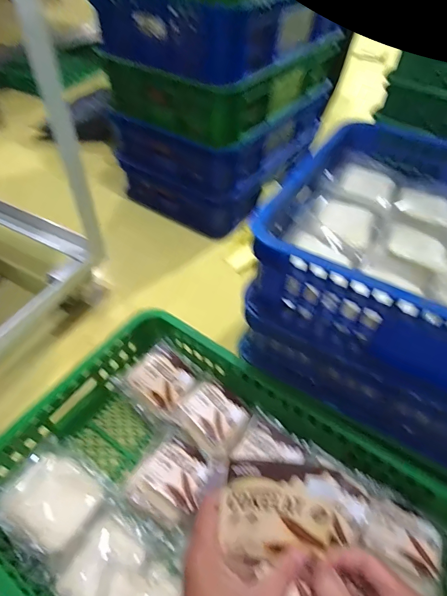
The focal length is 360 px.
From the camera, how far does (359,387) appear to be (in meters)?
0.525

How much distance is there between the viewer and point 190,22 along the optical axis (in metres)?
0.695

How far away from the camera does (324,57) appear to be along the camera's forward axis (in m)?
0.980

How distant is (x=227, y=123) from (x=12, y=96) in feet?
3.644

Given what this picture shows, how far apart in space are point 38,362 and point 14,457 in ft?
0.862

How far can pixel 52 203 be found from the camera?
1.591m

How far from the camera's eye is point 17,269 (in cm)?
92.3

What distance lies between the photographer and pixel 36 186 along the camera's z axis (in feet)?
5.033

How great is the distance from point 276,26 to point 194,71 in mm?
192

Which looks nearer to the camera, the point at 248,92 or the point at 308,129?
the point at 248,92

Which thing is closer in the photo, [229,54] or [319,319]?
[319,319]

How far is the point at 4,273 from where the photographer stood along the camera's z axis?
2.954 ft

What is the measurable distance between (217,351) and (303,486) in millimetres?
355

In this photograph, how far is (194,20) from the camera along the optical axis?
68.7 cm

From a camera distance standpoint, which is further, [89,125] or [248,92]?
[89,125]

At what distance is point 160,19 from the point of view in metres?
0.740

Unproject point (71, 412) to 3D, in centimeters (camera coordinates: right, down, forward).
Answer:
(-26.4, 19.9, 62.8)

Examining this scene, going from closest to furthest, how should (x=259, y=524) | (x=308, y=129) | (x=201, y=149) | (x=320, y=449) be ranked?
(x=259, y=524), (x=320, y=449), (x=201, y=149), (x=308, y=129)

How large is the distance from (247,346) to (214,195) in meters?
0.518

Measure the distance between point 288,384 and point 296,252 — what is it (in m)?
0.248

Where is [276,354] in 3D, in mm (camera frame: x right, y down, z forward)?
(84, 90, 576)

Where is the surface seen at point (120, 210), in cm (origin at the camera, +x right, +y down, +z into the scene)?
(-32.3, -27.3, 112.8)

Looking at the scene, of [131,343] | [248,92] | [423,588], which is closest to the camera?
[423,588]
